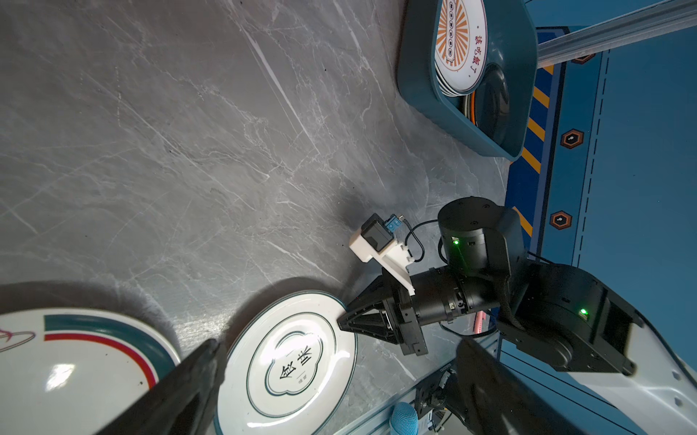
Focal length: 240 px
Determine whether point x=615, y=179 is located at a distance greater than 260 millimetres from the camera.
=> yes
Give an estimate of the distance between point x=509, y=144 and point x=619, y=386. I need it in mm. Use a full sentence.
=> Going straight from point x=509, y=144 to point x=619, y=386 covers 436 millimetres.
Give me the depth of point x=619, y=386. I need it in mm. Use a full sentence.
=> Relative to the camera, point x=619, y=386 sits at a depth of 198 millimetres.
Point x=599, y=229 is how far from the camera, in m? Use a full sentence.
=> Seen from the camera, point x=599, y=229 lies at a depth of 0.587 metres.
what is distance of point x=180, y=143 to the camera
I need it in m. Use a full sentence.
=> In this image, the depth of point x=180, y=143 is roughly 0.212 metres.
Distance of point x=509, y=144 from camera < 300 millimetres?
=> no
